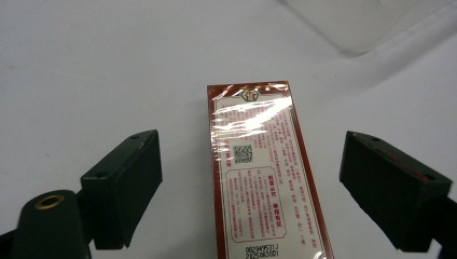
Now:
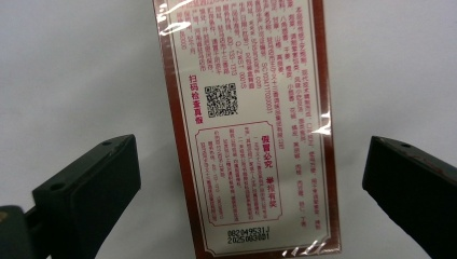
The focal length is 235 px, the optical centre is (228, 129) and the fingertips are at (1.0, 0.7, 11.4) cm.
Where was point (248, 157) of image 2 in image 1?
[260, 189]
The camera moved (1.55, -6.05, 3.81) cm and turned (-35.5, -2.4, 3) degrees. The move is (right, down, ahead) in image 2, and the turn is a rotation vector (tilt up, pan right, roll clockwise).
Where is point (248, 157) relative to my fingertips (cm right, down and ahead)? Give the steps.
Match in image 1: (260, 189)
Lens distortion: small
With the camera's turn undone = (260, 189) rotated by (35.5, 2.4, -3) degrees = (271, 36)
Shift in y = 36 - 157 = -121 px
Pixels from centre = 36 - 129 = -93 px
Depth = (focal length × move down - pixels from centre × move ahead) / shift = (235 × (-6.05) - (-93) × 3.81) / (-121) = (-1421.75 - (-354.33)) / (-121) = -1067.42 / (-121) = 8.8 cm
Right of the camera = (x - centre x) × depth / focal length = (248 - 228) × 8.8 / 235 = 0.7 cm
Down from the camera = (y - centre y) × depth / focal length = (157 - 129) × 8.8 / 235 = 1.0 cm
From the fingertips = (right, down, depth) - fingertips = (0.7, 1.0, 8.8) - (1.0, 0.7, 11.4) = (-0.3, 0.3, -2.6) cm
If I closed now, would that point be between the fingertips? yes
